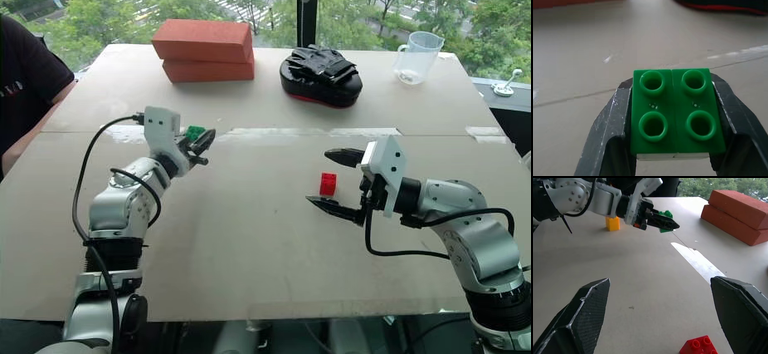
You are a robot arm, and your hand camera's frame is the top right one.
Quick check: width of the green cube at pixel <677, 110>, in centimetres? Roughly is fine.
Somewhere near 3 centimetres.
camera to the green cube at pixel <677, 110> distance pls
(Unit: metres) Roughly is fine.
0.07 metres or so.
